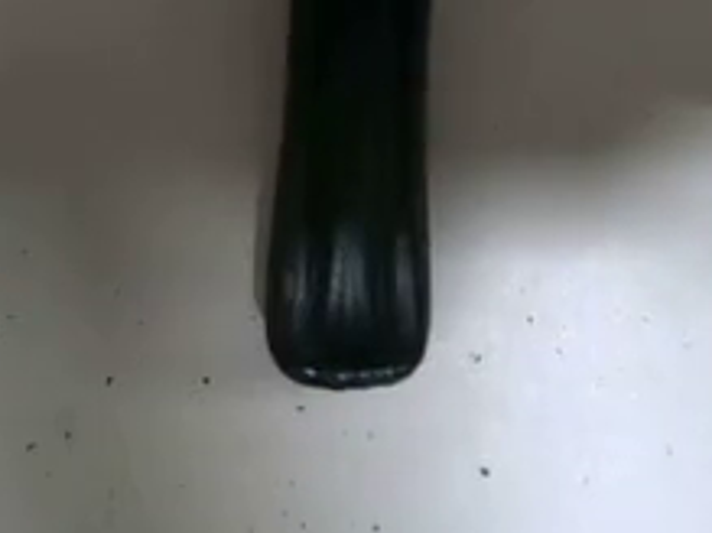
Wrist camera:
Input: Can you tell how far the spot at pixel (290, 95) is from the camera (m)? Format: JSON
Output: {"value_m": 0.137}
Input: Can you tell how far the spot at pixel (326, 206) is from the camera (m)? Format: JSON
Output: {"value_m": 0.140}
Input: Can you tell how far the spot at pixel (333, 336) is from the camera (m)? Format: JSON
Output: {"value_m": 0.148}
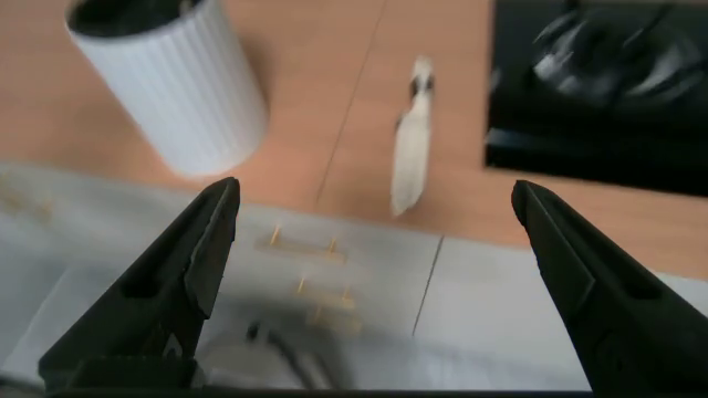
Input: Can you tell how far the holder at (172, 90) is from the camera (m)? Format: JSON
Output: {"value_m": 0.348}
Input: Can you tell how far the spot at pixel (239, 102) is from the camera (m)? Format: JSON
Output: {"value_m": 0.418}
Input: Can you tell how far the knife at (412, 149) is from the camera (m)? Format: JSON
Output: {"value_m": 0.432}
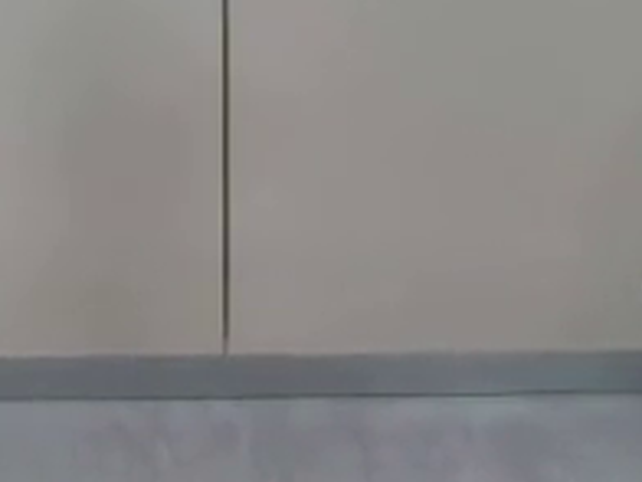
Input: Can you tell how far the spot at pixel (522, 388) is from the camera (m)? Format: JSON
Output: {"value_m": 0.991}
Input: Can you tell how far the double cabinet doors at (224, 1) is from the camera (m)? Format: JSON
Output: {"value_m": 0.653}
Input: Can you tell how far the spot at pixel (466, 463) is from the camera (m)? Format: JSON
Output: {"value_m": 0.926}
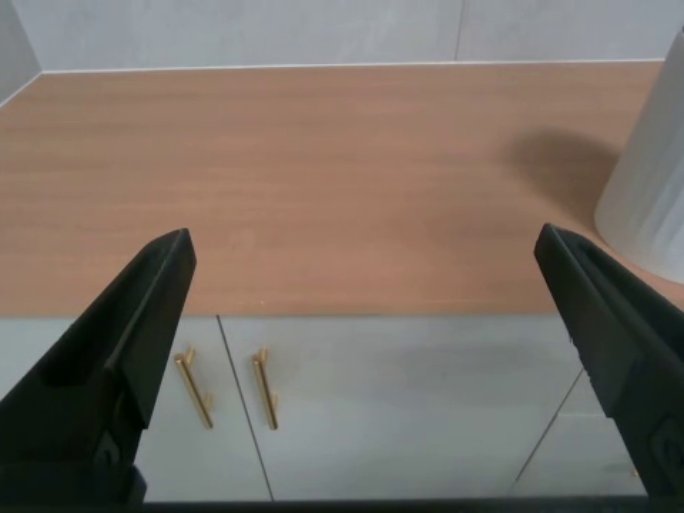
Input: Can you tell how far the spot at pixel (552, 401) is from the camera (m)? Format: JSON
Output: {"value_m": 0.554}
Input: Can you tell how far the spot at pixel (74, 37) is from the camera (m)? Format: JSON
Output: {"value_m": 0.805}
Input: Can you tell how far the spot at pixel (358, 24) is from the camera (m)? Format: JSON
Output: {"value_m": 0.802}
